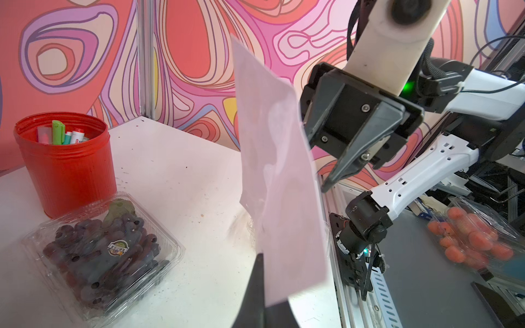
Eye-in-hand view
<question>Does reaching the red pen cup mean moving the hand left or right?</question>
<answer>left</answer>
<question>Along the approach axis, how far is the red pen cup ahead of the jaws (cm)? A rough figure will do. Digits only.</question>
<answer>19</answer>
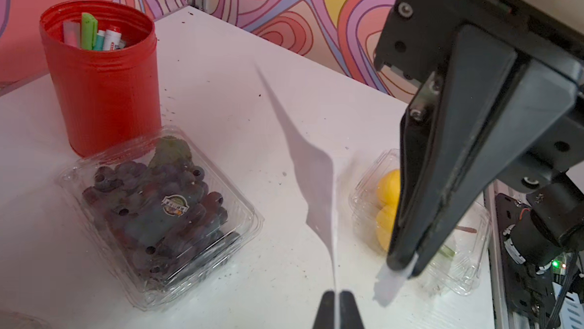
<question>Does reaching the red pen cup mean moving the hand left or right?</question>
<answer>left</answer>
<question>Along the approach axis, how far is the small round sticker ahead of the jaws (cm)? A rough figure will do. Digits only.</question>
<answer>20</answer>
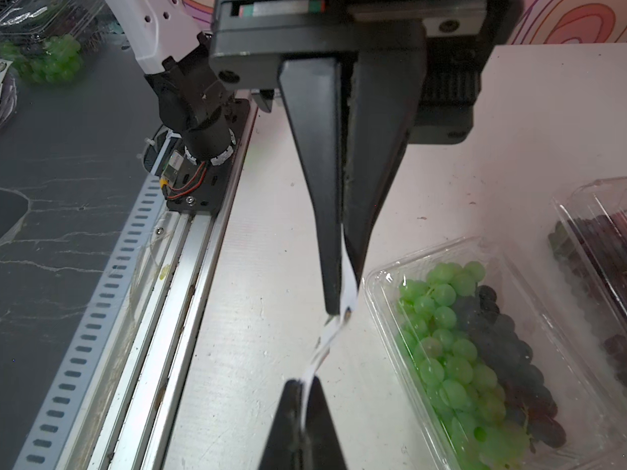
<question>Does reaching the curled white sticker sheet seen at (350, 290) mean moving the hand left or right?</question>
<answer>right</answer>
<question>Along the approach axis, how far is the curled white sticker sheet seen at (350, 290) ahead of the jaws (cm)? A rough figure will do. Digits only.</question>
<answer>3</answer>
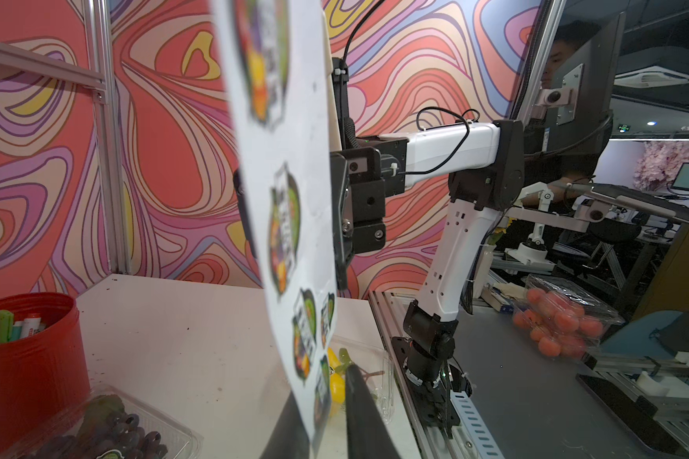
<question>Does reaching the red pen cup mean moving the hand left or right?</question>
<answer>left</answer>
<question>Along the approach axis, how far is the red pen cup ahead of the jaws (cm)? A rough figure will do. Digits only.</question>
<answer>14</answer>
